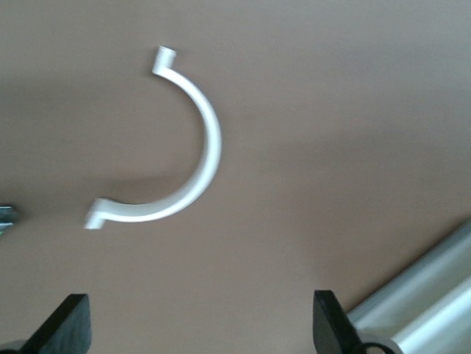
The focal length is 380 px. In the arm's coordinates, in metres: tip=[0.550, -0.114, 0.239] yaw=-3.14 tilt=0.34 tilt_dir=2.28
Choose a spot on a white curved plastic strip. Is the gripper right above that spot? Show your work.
White curved plastic strip: pixel (105, 209)
Where the gripper would land: (163, 140)
Gap right in the picture ≈ -0.065 m
Gap up in the picture ≈ -0.062 m
Picture right, in the arm's axes = (cos(yaw), sin(yaw)) = (cos(-3.14), sin(-3.14)) = (-1.000, -0.002)
Picture up, in the arm's axes = (-sin(yaw), cos(yaw)) = (0.002, -1.000)
Move = gap right × picture right + gap up × picture up = -0.065 × (-1.000, -0.002) + (-0.062) × (0.002, -1.000) = (0.065, 0.062) m
Target = tip + move = (0.550, -0.114) + (0.065, 0.062) = (0.615, -0.052) m
Length of the move = √(0.065² + 0.062²) = 0.090 m
Lined up (within 0.02 m)? 0.090 ≥ 0.02, so no
